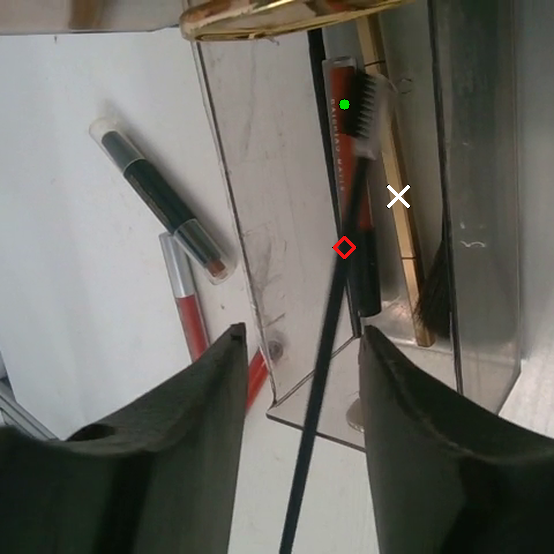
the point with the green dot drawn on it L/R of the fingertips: right
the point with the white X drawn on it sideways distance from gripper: right 0.036 m
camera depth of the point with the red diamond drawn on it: 0.207 m
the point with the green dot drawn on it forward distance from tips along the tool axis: 0.084 m
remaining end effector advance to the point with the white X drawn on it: 0.064 m
